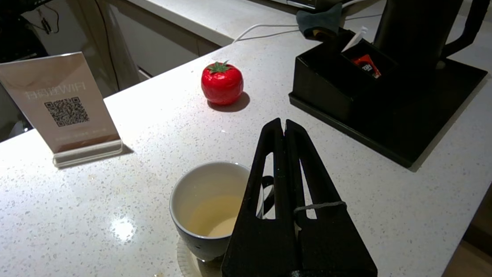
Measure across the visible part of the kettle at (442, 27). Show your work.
Actual size ≈ 17.6 cm
Edges: (378, 27), (480, 27)
Apparent size = 480 - 378 = 102 px
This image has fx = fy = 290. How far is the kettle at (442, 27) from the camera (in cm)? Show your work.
Distance from the camera = focal length · actual size / apparent size = 290 · 17.6 / 102 = 50.0 cm
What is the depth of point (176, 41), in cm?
100.0
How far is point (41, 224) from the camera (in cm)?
36.4
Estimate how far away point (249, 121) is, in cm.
50.7
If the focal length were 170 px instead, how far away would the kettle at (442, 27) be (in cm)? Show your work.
Distance from the camera = focal length · actual size / apparent size = 170 · 17.6 / 102 = 29.3 cm
